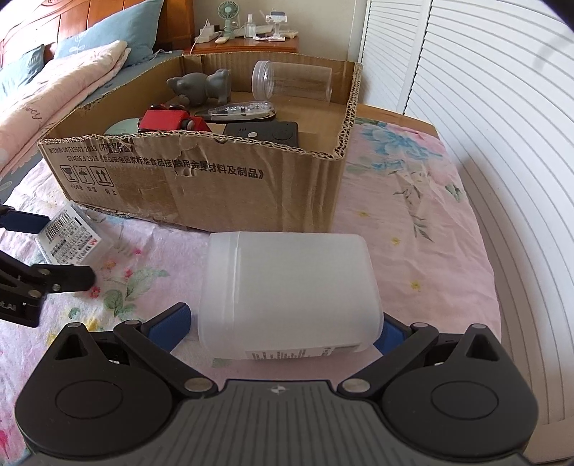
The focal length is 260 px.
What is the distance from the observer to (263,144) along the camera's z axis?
0.115 meters

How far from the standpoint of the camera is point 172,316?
0.109 meters

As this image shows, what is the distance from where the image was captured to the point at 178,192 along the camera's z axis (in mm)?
153

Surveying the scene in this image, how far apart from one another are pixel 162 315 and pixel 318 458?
0.303 feet

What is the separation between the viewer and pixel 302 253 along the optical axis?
0.392 ft

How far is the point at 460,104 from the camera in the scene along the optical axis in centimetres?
35.5

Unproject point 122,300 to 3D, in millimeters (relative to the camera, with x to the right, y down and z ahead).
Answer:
(-104, 36, 153)

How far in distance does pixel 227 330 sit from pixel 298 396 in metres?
0.062

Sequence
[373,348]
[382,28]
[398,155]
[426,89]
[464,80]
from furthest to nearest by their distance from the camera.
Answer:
[382,28], [426,89], [464,80], [398,155], [373,348]

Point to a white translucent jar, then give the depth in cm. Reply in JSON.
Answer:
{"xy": [287, 290], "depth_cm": 11.2}

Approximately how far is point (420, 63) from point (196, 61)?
1.734ft

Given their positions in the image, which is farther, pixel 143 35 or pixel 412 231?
pixel 143 35

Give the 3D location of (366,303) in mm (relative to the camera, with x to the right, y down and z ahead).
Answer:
(39, 25, 114)

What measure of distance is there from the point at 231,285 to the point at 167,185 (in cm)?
8.0

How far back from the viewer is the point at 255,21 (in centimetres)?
97.9

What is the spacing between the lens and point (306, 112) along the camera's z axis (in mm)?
277

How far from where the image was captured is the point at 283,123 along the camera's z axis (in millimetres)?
226

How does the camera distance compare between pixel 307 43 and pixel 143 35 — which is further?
pixel 307 43
